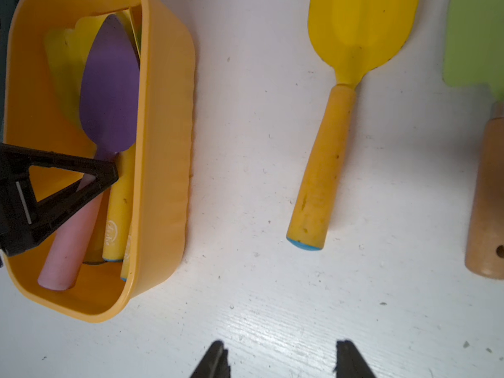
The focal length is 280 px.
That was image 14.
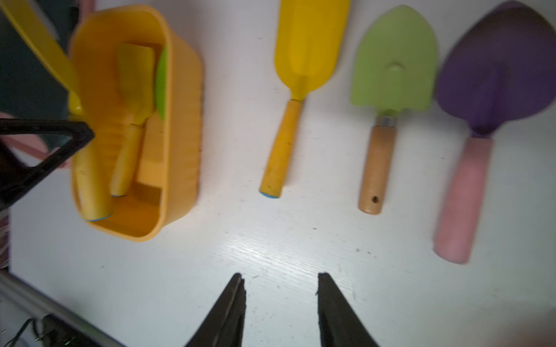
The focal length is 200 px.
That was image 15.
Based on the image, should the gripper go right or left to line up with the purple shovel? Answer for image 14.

left

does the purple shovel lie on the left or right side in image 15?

right

